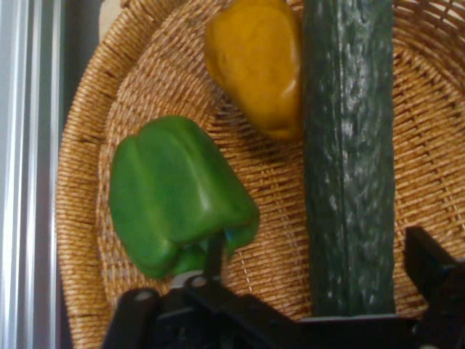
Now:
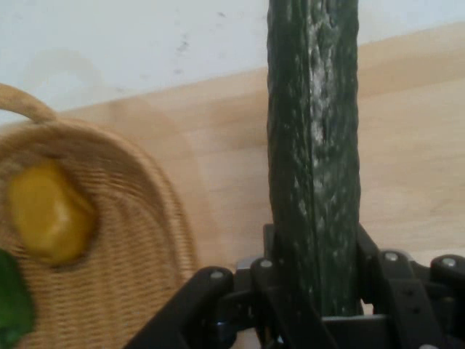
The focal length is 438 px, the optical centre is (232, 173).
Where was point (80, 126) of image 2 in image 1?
out of view
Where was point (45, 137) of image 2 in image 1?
out of view
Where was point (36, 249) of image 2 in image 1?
[267, 113]
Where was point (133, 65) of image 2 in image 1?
out of view
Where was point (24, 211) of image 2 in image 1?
[243, 61]
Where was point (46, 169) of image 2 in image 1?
[266, 3]
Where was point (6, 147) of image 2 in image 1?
out of view
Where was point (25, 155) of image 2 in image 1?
out of view
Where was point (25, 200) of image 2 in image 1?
[243, 45]
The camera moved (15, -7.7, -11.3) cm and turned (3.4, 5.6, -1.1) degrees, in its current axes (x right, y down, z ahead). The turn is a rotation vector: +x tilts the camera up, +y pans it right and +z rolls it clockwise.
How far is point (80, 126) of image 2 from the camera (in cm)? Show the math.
Match in image 1: out of view, so can't triangulate
Estimated depth ≈ 34.2 cm
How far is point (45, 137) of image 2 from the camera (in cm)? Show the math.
Match in image 1: out of view, so can't triangulate
Estimated depth ≈ 36.2 cm
